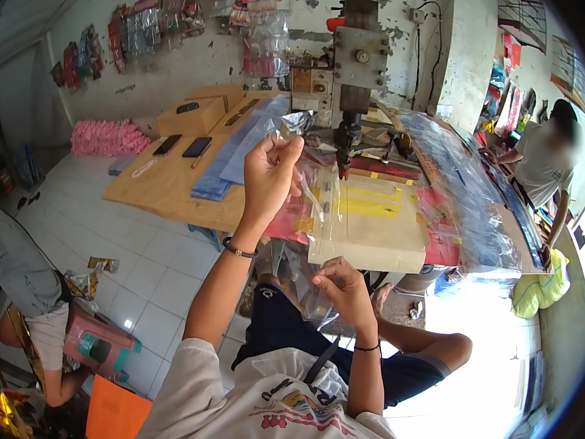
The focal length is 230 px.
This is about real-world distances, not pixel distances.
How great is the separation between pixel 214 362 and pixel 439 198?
0.764 metres

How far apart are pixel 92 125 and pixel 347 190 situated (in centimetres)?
359.1

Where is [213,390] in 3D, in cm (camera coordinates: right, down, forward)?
(-10.7, 25.3, 24.3)

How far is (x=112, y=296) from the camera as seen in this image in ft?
3.710

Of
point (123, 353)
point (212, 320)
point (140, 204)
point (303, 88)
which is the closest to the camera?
point (212, 320)

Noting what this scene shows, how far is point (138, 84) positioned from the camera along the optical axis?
68.43 inches

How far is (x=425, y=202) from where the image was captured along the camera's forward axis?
62.5 centimetres

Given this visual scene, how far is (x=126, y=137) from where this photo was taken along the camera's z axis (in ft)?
7.065

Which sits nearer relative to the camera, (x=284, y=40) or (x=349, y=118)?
(x=349, y=118)

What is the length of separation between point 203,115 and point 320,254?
0.742 meters

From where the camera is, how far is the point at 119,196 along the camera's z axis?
59.7 centimetres

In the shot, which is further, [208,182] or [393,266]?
[208,182]

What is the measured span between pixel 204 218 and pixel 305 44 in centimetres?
161.2

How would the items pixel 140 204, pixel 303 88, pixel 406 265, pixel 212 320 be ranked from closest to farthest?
pixel 212 320, pixel 406 265, pixel 140 204, pixel 303 88

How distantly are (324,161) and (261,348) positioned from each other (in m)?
0.492

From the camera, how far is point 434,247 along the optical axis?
1.700 feet

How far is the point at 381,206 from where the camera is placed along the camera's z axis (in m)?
0.608

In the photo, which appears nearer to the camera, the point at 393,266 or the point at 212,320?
the point at 212,320

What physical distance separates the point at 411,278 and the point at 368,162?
0.779 meters

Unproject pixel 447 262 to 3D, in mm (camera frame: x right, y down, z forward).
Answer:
(415, 113, 488)

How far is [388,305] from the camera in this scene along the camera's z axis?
1254mm

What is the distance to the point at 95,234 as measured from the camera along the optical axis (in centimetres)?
138.3

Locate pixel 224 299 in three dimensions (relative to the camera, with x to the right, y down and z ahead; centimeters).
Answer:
(-10.2, 12.3, 31.5)
